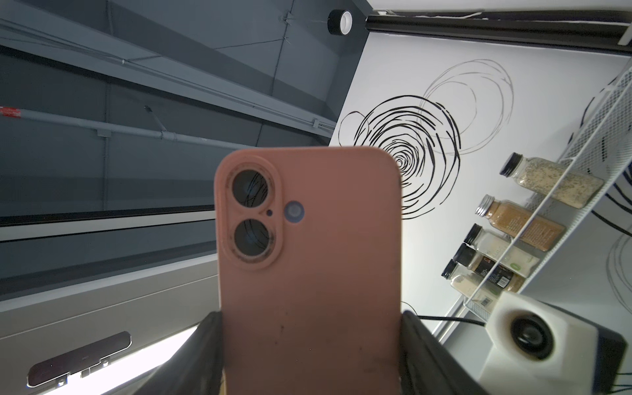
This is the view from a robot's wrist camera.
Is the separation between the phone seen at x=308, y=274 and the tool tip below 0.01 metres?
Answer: No.
